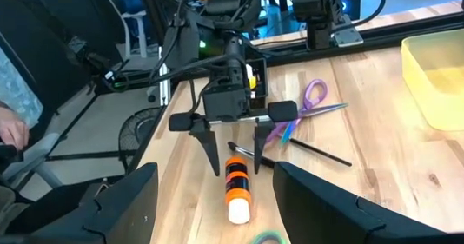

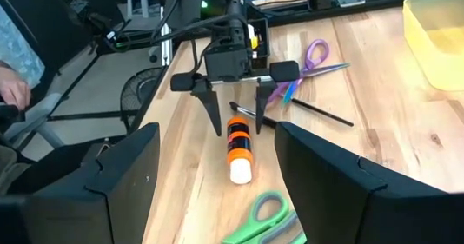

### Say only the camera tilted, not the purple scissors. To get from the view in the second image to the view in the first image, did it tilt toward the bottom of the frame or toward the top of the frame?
toward the top of the frame

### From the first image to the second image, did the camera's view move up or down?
down

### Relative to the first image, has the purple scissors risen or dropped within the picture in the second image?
risen

